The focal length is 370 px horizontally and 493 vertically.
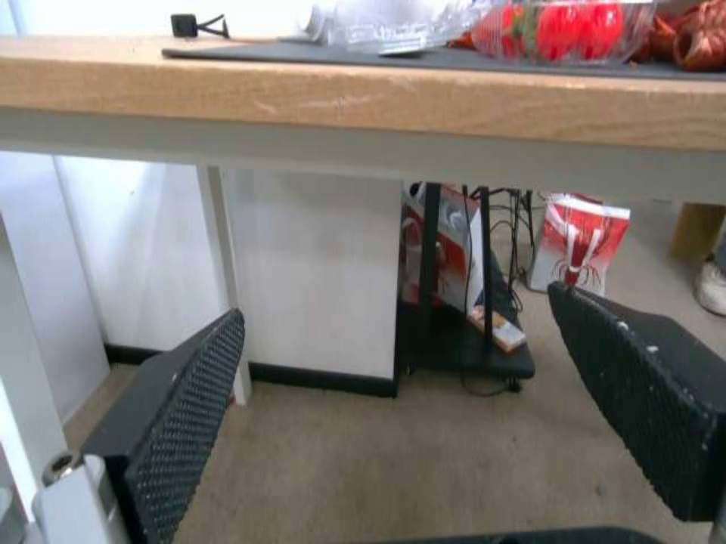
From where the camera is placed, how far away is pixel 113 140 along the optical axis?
24.6 centimetres

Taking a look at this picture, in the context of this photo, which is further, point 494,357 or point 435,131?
point 494,357

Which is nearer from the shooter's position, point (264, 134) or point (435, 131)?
point (435, 131)

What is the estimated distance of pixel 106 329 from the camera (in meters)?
1.117

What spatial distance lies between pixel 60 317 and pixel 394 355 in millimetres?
904

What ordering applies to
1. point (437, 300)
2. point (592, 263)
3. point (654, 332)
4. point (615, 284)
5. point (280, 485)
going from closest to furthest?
1. point (654, 332)
2. point (280, 485)
3. point (437, 300)
4. point (592, 263)
5. point (615, 284)

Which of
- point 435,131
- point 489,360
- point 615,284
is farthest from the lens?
point 615,284

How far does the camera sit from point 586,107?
0.178 m

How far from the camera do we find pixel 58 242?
3.082ft

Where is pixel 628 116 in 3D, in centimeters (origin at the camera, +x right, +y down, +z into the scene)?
(12.7, -5.9, 17.7)

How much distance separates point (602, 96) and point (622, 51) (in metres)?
0.080

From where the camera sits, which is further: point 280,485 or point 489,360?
point 489,360

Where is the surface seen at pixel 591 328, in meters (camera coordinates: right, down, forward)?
(0.060, 0.010, 0.098)

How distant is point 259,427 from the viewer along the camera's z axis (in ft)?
3.287

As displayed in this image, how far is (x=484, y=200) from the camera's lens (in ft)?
3.400

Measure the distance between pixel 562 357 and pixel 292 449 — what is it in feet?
3.057

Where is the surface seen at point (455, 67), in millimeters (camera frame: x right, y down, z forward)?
(49, -87, 201)

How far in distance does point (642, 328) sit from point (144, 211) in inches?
43.61

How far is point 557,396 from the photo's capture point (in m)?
1.133

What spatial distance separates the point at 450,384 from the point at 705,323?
1.138 meters

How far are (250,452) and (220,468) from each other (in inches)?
3.01

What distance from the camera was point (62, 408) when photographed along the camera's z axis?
0.980 meters

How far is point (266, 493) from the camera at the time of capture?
2.826 ft
